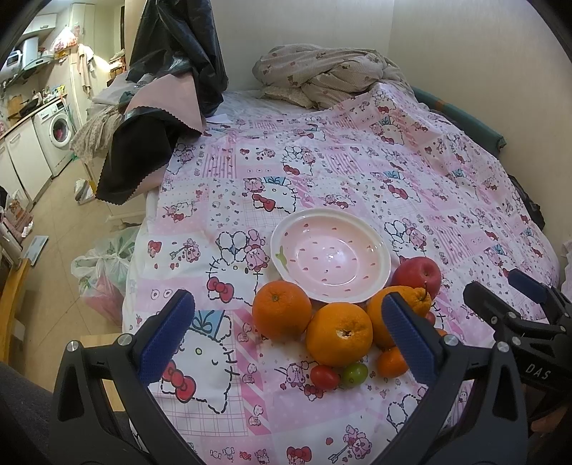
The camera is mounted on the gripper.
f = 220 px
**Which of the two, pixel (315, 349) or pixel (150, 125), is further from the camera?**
Pixel (150, 125).

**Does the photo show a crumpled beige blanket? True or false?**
True.

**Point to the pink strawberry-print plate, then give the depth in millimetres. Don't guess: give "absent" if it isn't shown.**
(379, 268), 334 mm

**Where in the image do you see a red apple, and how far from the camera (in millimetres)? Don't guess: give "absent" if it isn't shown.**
(417, 276), 280 mm

